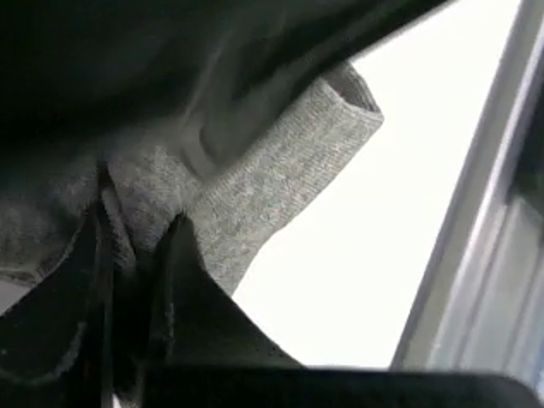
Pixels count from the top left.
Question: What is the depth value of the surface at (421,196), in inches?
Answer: 9.4 inches.

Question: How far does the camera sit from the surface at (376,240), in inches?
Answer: 8.9 inches.

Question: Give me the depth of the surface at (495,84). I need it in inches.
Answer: 10.4 inches.

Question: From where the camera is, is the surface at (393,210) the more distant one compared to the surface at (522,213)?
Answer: No.

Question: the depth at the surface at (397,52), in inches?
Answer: 8.9 inches.

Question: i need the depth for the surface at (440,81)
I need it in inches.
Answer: 9.5 inches.

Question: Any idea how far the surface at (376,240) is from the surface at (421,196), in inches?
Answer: 1.0 inches.

